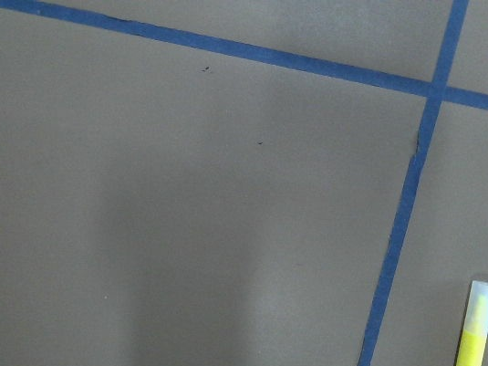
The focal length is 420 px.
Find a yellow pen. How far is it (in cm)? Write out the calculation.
Location: (482, 296)
Opposite edges: (456, 358), (481, 363)
Span in pixels = sqrt((481 - 456)**2 + (363 - 358)**2) = 25 px
True span ~ 1.7 cm
Depth = focal length * true span / span in pixels = 420 * 1.7 / 25 = 28.6 cm
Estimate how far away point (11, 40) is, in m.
0.309
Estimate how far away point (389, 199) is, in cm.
29.7
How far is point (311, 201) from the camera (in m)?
0.301
